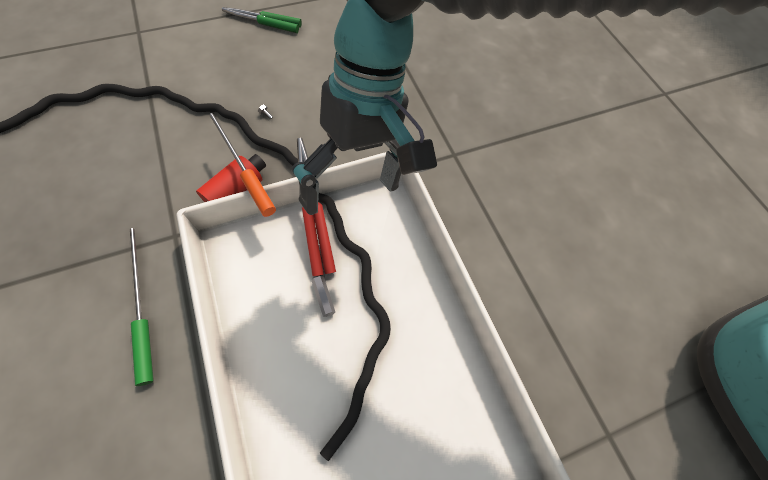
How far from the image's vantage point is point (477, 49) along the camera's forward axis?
862mm

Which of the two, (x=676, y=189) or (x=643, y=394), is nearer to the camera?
(x=643, y=394)

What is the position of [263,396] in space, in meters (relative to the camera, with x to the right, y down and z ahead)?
(-0.168, 0.219, 0.529)

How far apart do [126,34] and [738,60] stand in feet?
4.597

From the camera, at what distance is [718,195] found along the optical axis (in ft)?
2.394

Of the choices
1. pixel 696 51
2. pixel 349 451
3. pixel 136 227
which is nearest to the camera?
pixel 349 451

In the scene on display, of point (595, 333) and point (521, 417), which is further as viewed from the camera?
point (595, 333)

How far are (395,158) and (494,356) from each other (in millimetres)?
312

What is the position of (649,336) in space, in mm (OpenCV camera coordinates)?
(425, 155, 606)

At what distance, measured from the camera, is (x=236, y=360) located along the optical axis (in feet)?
1.793

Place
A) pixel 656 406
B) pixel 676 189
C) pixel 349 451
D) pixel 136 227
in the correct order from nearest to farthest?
pixel 349 451
pixel 656 406
pixel 136 227
pixel 676 189

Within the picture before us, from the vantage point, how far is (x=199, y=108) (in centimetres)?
73.0

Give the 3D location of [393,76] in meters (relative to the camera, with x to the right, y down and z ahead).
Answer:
(0.008, -0.138, 0.319)

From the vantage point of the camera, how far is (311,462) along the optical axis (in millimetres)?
499

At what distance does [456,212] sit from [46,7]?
3.311ft

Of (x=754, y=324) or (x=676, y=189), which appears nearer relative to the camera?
(x=754, y=324)

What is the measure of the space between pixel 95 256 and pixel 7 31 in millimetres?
609

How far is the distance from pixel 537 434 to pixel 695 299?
1.290ft

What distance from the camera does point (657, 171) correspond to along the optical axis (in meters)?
0.746

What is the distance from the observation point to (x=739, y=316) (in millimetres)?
559

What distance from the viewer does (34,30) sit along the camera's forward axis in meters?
0.809

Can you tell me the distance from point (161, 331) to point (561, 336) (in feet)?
2.018

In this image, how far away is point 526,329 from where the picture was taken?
1.967ft
